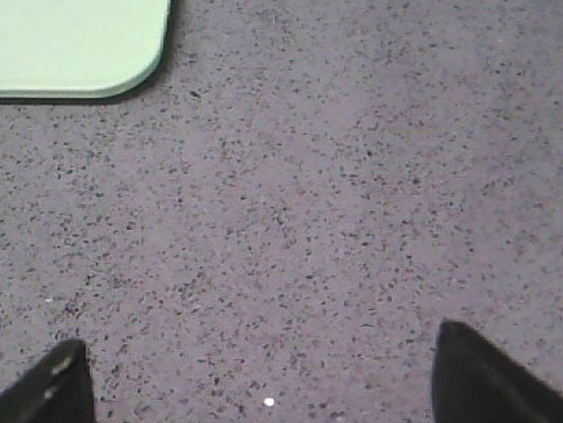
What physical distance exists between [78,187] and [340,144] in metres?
0.131

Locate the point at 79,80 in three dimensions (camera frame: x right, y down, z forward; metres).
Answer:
(-0.107, -0.069, 0.350)

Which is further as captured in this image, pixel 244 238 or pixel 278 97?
pixel 278 97

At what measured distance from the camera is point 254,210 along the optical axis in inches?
12.34

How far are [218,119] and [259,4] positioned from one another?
92mm

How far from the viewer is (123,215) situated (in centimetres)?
31.2

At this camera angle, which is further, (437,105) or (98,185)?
(437,105)

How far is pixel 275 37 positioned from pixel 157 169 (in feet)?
0.362

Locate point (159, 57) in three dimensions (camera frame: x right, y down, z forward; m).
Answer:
(-0.068, -0.086, 0.371)

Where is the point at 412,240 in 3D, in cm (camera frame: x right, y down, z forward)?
(5.9, 1.3, 30.3)

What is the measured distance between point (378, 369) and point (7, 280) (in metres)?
0.165

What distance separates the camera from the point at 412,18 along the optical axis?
0.386m

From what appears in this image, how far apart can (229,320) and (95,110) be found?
5.59 inches

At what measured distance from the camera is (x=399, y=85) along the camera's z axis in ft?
1.170

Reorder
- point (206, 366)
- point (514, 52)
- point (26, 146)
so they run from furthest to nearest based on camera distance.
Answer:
1. point (514, 52)
2. point (26, 146)
3. point (206, 366)

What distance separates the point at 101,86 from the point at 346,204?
14.2cm

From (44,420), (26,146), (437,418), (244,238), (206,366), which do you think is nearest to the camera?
(44,420)

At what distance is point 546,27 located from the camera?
1.242 ft

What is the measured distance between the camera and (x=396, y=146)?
1.094ft

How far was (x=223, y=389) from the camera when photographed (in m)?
0.265

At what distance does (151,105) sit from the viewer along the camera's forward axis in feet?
1.153

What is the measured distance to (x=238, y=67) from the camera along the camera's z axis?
366 millimetres

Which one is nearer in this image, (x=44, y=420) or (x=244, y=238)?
(x=44, y=420)
